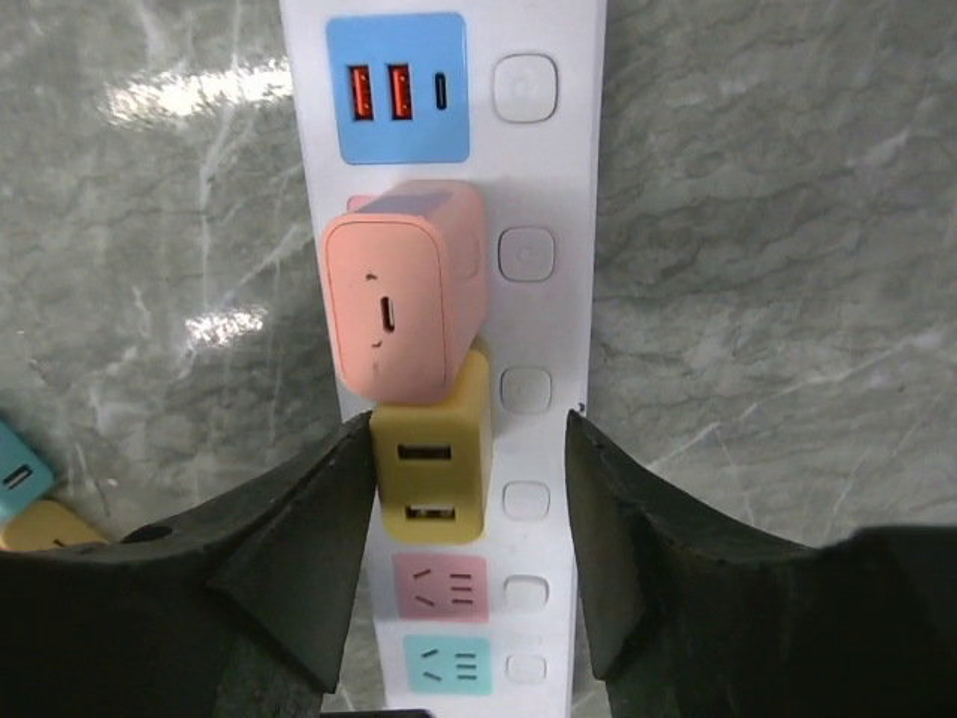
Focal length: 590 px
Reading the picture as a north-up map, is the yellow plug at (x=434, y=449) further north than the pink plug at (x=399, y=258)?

no

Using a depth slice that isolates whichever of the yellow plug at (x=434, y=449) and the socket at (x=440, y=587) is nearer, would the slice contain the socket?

no

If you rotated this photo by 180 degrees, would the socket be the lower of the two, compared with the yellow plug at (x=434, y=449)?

no

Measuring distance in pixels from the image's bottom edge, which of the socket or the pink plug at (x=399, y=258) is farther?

the pink plug

